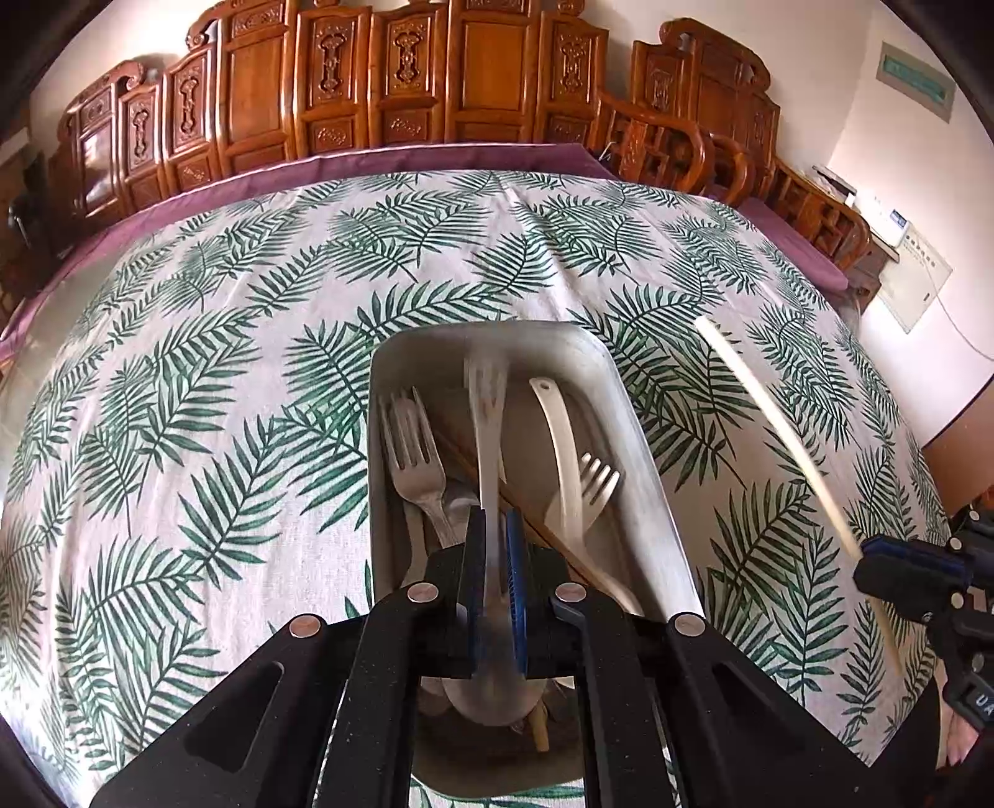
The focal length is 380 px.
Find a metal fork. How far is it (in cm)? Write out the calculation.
Pixel: (412, 452)
Endpoints: (392, 479), (441, 463)
Apparent size = √((441 - 392)² + (479 - 463)²) = 52 px
Physical size ≈ 2.7 cm
Distance from the camera = focal length · physical size / apparent size = 380 · 2.7 / 52 = 19.7 cm
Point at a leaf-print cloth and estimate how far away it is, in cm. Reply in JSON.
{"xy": [187, 483], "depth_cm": 18.0}
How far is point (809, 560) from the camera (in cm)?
19.0
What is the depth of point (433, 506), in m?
0.18
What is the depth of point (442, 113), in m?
0.82
